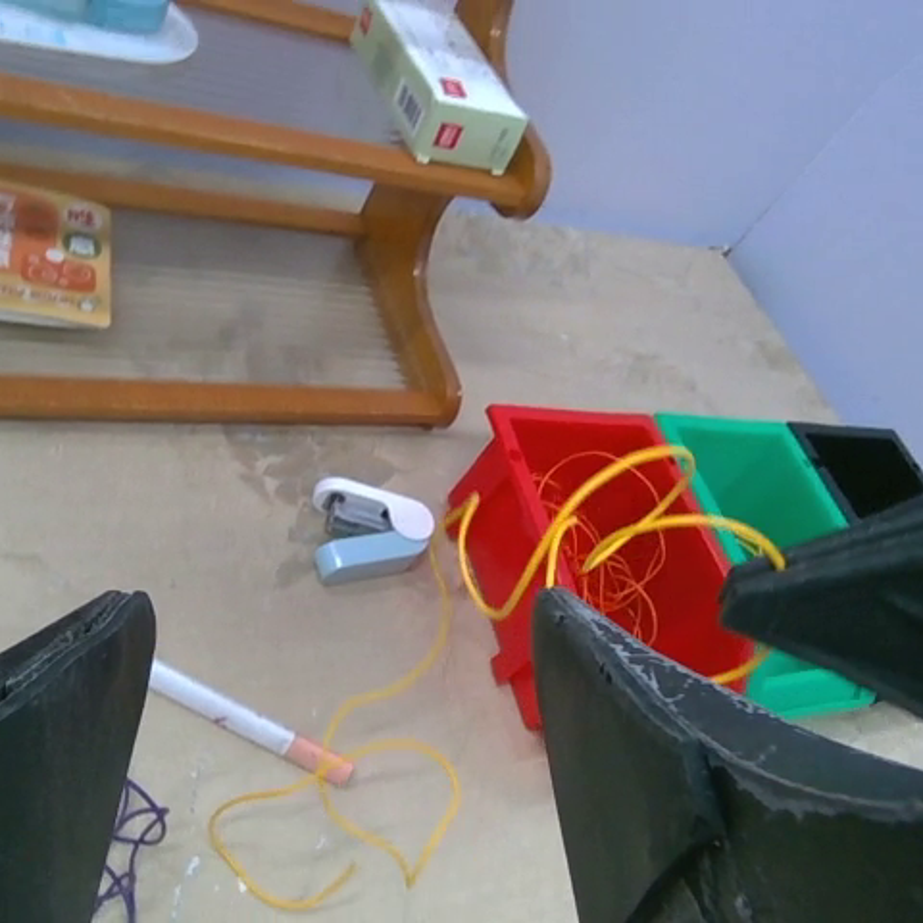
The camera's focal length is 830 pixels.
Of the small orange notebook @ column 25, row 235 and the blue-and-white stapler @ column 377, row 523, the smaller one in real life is the blue-and-white stapler.
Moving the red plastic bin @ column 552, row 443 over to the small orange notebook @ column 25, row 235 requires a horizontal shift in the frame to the left.
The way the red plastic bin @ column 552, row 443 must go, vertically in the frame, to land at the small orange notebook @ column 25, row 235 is up.
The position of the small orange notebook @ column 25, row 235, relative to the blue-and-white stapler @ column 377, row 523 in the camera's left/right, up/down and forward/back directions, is 196 mm left, 159 mm up and 16 mm forward.
